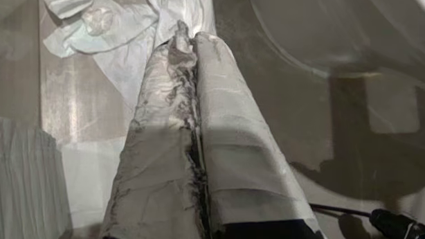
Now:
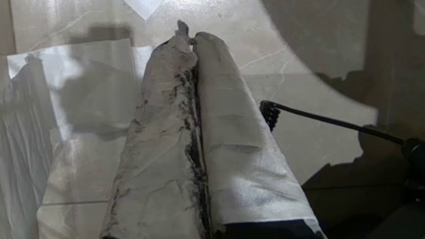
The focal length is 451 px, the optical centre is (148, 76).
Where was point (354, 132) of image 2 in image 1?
[335, 220]
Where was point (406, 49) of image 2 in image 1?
[367, 145]
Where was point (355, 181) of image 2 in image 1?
out of view
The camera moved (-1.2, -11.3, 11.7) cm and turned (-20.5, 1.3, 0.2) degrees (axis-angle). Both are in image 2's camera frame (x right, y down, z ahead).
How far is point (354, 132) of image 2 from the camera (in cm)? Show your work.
Same point in image 1: (335, 220)
Lens distortion: small
Without the rotation = (335, 220) rotated by (20.5, -1.3, -0.2) degrees = (315, 53)
Shift in y = 53 − 132 = -79 px
Pixels from centre = 53 − 76 = -23 px
Depth = (focal length × move down − pixels from centre × move ahead) ÷ shift = (451 × (-11.3) − (-23) × 11.7) ÷ (-79) = (-5096.3 − (-269.1)) ÷ (-79) = -4827.2 ÷ (-79) = 61.1 cm
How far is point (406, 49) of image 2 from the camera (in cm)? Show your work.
Same point in image 1: (367, 145)
Lens distortion: small
Without the rotation = (367, 145) rotated by (20.5, -1.3, -0.2) degrees = (357, -19)
Shift in y = -19 − 49 = -68 px
Pixels from centre = -19 − 76 = -95 px
Depth = (focal length × move down − pixels from centre × move ahead) ÷ shift = (451 × (-11.3) − (-95) × 11.7) ÷ (-68) = (-5096.3 − (-1111.5)) ÷ (-68) = -3984.8 ÷ (-68) = 58.6 cm
